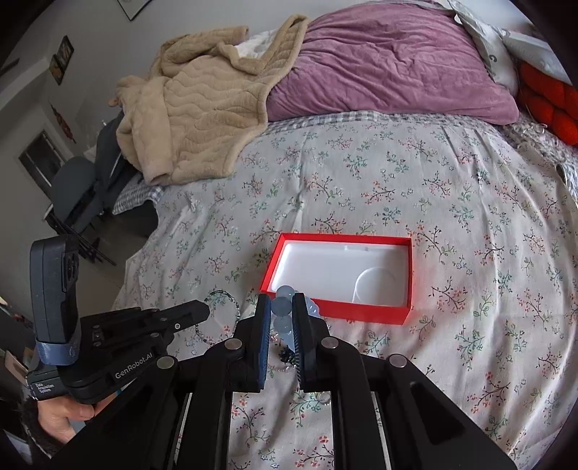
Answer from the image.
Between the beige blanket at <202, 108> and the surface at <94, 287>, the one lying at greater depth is the surface at <94, 287>.
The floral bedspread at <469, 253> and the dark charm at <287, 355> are twenty-nine centimetres apart.
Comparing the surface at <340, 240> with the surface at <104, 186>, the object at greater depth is the surface at <104, 186>.
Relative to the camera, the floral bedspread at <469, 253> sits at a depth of twenty-four centimetres.
